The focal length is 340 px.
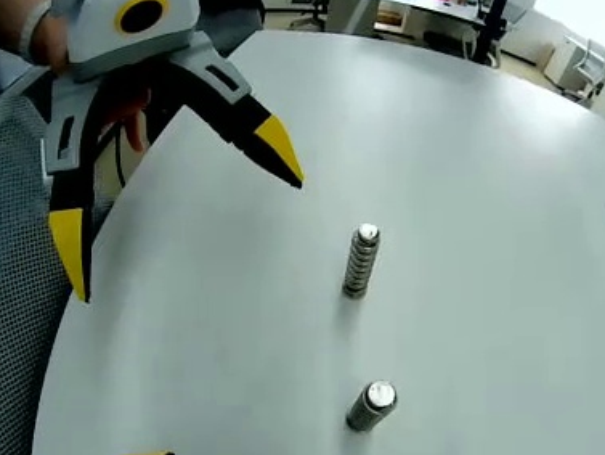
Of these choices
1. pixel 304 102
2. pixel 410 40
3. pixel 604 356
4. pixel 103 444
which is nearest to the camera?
pixel 103 444

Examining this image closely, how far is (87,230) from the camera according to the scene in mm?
157

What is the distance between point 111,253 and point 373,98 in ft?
1.180

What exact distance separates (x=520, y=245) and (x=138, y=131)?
0.339m

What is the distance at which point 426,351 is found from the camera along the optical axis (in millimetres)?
199

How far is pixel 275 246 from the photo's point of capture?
25.4 centimetres

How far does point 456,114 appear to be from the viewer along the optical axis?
428 mm

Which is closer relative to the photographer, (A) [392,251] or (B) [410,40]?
(A) [392,251]

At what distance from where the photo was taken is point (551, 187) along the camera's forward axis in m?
0.341

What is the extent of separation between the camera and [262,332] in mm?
208

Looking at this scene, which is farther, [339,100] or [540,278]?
[339,100]

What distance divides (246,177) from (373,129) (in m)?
0.160

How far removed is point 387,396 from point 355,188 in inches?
8.07

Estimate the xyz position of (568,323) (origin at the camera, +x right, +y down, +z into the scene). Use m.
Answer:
(0.222, 0.071, 0.213)

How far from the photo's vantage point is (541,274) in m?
0.247

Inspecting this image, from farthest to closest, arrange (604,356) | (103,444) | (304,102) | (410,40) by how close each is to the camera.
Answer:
1. (410,40)
2. (304,102)
3. (604,356)
4. (103,444)

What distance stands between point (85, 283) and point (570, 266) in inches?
15.25

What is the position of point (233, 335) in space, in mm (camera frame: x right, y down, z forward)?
(-45, 66, 206)

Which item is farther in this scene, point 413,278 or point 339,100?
point 339,100

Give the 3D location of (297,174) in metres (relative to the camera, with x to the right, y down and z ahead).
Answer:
(-0.004, -0.035, 0.221)

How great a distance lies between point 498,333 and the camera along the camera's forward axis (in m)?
0.208

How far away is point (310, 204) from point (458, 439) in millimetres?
210

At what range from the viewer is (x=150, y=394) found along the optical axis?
177 millimetres
